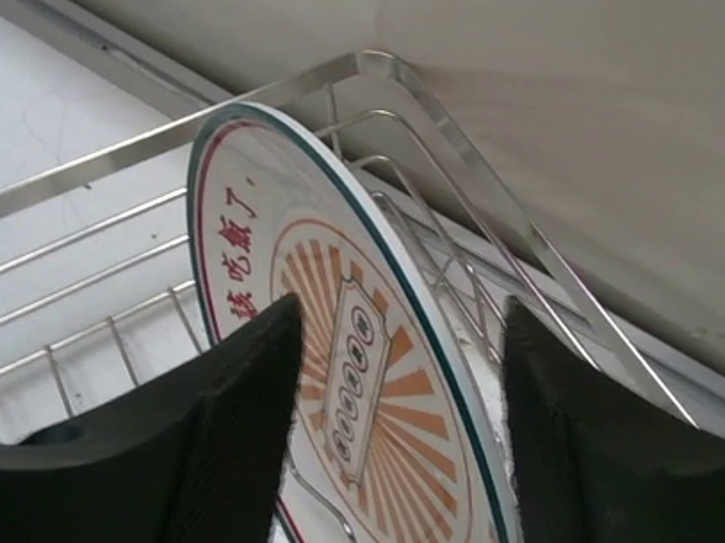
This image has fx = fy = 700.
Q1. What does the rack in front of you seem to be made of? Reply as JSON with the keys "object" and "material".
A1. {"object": "rack", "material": "metal"}

Q2. Estimate how far from the lens the plate at <358, 403> is.
A2. 9.3 inches

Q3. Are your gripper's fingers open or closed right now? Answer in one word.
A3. Open

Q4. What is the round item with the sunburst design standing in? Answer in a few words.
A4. A silver wire rack

Q5. Which one is more in the foreground, pixel <79, 95> or pixel <663, 299>?
A5. pixel <663, 299>

